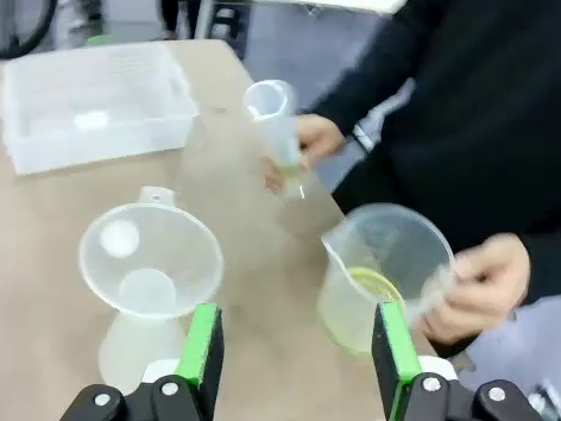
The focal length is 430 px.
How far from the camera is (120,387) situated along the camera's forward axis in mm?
408

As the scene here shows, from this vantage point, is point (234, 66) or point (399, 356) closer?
point (399, 356)

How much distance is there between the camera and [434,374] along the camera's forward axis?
103 millimetres

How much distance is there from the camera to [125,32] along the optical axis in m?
2.666

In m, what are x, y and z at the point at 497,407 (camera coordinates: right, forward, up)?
(0.052, 0.087, -0.047)

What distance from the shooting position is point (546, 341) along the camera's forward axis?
170.8cm

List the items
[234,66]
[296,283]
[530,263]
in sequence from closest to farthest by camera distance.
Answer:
1. [530,263]
2. [296,283]
3. [234,66]

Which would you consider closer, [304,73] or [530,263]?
[530,263]

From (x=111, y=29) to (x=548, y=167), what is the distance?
9.617ft

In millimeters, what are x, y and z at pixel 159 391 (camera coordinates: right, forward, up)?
(-30, 98, -45)

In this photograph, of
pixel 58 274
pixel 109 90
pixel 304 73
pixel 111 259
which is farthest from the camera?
pixel 304 73

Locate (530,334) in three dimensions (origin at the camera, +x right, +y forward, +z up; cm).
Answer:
(116.9, 171.4, -57.5)

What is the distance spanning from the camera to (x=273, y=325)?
0.520m

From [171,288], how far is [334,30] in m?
3.533

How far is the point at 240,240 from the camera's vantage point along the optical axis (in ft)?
1.937

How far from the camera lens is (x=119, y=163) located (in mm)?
618

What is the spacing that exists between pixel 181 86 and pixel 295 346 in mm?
437

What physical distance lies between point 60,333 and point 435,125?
1.758ft

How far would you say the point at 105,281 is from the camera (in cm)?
29.6

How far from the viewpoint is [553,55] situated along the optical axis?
373 mm

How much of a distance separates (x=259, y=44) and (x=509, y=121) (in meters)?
2.668

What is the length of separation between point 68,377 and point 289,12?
352.7 cm
